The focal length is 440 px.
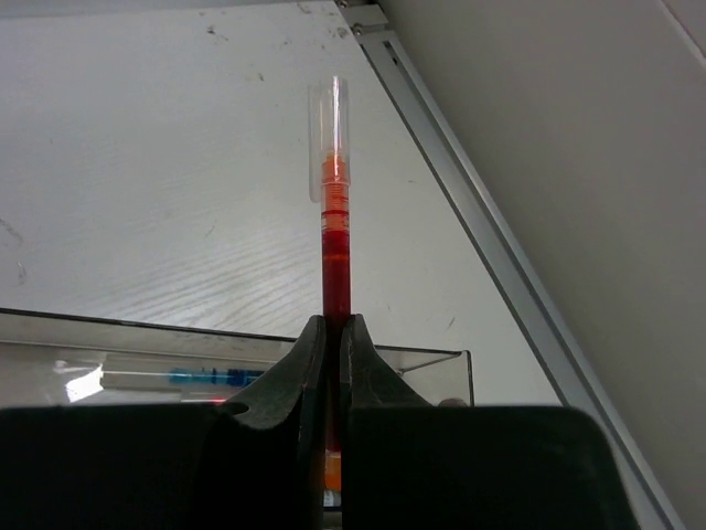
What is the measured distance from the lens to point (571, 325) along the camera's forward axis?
35.3 cm

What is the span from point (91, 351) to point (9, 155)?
4.32 inches

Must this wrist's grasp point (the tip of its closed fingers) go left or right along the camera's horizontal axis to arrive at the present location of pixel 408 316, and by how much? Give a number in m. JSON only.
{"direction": "right", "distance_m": 0.039}

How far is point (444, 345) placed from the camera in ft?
0.922

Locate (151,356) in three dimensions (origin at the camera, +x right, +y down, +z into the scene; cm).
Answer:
(-10.0, 4.3, 21.3)

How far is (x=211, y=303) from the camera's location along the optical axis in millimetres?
232

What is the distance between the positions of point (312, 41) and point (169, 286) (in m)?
0.214

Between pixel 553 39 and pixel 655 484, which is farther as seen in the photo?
pixel 655 484

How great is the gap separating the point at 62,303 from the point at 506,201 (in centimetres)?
31.9

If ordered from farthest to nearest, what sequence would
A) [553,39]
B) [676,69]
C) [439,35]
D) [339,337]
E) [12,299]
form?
[439,35] > [553,39] > [676,69] > [12,299] > [339,337]

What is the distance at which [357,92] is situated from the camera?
0.325 metres

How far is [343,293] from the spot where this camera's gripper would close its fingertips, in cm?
1.8

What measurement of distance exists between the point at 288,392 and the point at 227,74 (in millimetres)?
262

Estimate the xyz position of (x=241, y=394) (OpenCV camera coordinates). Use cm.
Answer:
(-2.2, 2.4, 8.4)

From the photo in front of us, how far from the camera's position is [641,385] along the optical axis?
0.327 m

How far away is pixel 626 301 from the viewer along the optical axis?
0.316 meters

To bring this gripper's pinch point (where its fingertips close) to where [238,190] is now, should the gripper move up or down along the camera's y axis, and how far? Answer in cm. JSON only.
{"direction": "up", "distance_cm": 6.6}

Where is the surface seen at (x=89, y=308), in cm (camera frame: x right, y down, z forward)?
(-12.8, 1.9, 20.8)

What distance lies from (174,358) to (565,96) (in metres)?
0.300

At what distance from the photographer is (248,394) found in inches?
3.24

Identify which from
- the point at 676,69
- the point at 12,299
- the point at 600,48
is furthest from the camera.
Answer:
the point at 600,48

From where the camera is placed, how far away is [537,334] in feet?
1.107

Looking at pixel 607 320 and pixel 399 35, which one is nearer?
pixel 607 320

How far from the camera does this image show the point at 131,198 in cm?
23.4

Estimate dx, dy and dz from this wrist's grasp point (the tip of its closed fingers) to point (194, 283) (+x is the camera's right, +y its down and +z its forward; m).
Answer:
(-0.080, -0.011, 0.083)

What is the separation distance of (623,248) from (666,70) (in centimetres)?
11.6

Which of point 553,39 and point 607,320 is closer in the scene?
point 553,39
